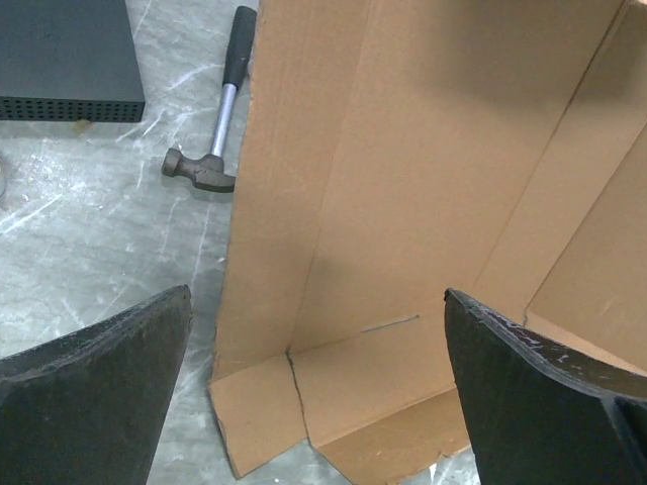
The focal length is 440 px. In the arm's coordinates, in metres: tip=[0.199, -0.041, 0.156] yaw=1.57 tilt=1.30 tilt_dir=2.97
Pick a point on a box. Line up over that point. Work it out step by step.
Box: pixel (503, 149)
Spot straight below the gripper: (215, 338)
Gap right in the image ≈ 0.152 m
Gap up in the image ≈ 0.126 m
Image right, in the arm's axes = (cos(yaw), sin(yaw)) = (cos(1.57), sin(1.57)) = (0.001, 1.000)
Image up, in the arm's axes = (-sin(yaw), cos(yaw)) = (-1.000, 0.001)
Move = gap right × image right + gap up × image up = 0.152 × (0.001, 1.000) + 0.126 × (-1.000, 0.001) = (-0.126, 0.152) m
Goal = tip + move = (0.199, -0.041) + (-0.126, 0.152) = (0.073, 0.111) m
Length of the move = √((-0.126)² + 0.152²) = 0.197 m
Lined up already (within 0.02 m)? 0.197 ≥ 0.02, so no
